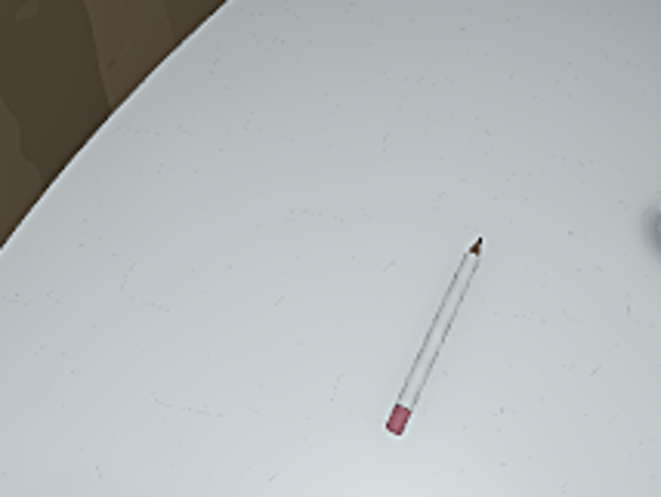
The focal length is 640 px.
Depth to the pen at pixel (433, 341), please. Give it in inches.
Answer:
14.9 inches
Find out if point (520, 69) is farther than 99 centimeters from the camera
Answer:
No
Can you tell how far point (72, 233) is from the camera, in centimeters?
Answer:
41.5 centimeters
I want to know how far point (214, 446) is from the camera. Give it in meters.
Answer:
0.351 meters
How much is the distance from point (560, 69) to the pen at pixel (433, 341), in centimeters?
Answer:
29.7 centimeters
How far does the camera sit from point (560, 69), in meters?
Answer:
0.529 meters
